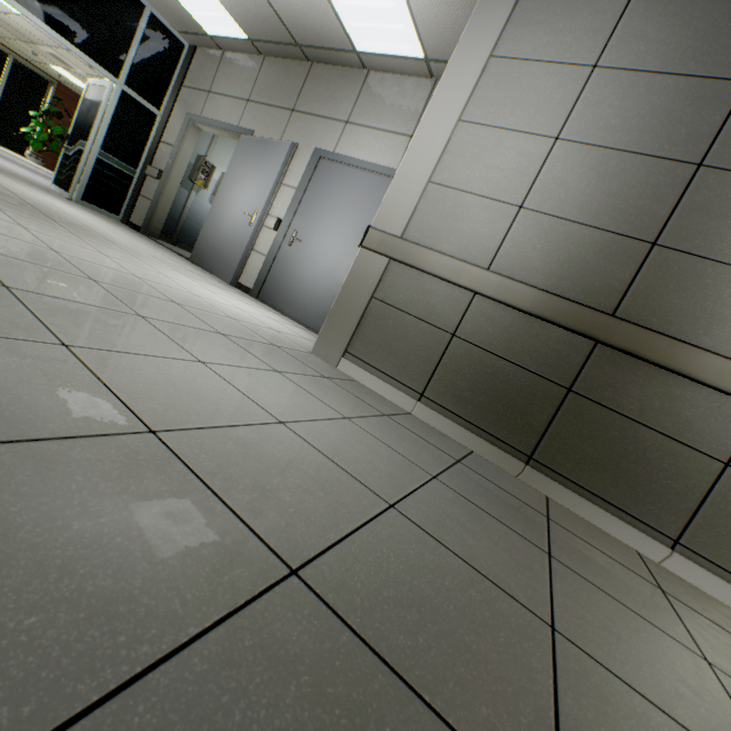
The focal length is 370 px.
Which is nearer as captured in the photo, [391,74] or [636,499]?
[636,499]

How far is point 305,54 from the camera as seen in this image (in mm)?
5023

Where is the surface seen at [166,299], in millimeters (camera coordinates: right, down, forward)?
(-1302, -429, 2387)

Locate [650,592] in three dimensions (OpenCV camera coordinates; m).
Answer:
(1.18, 0.94, 1.51)

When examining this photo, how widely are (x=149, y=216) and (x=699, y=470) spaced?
7.78m

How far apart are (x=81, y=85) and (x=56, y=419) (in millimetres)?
18710

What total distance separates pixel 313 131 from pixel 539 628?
572 centimetres

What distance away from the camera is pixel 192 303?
8.85ft

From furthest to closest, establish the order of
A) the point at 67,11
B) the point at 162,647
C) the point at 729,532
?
the point at 67,11, the point at 729,532, the point at 162,647

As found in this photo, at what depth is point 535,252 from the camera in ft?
7.99

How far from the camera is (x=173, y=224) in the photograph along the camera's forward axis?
7383mm

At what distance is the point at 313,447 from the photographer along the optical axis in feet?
4.20

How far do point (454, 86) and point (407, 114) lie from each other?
1.86 meters

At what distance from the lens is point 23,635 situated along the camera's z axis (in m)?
0.41

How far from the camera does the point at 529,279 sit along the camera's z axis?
2.44 metres

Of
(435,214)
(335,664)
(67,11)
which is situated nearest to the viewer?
(335,664)

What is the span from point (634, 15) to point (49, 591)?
376 centimetres

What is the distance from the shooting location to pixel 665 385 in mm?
2070

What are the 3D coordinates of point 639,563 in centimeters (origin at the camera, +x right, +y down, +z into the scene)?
(136, 99, 182)

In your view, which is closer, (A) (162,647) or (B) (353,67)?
(A) (162,647)

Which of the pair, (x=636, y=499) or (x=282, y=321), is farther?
(x=282, y=321)

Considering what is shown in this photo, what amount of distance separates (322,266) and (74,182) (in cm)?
471

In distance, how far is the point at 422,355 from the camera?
8.89 ft
